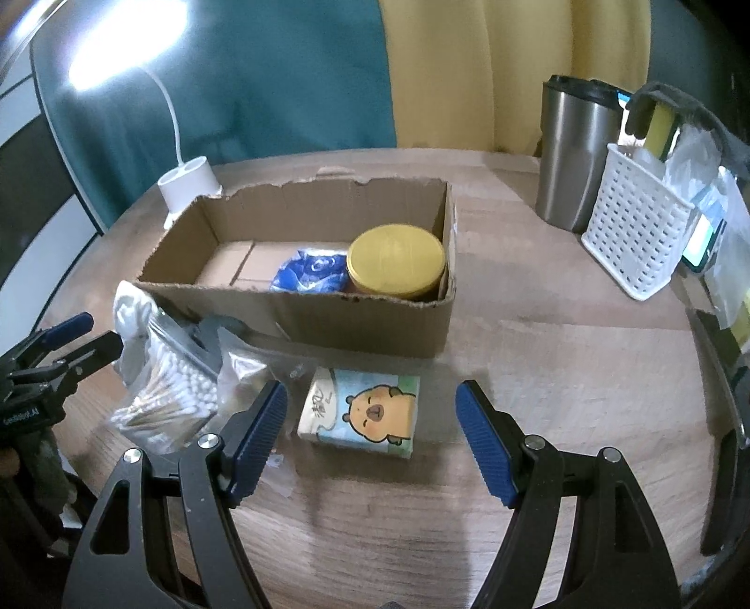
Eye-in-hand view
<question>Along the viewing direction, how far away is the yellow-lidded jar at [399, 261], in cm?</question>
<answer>I'd say 15.8 centimetres.</answer>
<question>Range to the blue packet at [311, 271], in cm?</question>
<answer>It's roughly 22.9 centimetres from the lens.</answer>
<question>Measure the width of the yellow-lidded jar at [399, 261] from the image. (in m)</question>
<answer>Looks like 0.056 metres.</answer>
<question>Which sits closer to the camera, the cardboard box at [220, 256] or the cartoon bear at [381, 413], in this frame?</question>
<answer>The nearer one is the cartoon bear.</answer>
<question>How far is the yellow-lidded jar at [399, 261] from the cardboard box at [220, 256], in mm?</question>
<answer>I get 223 millimetres.</answer>
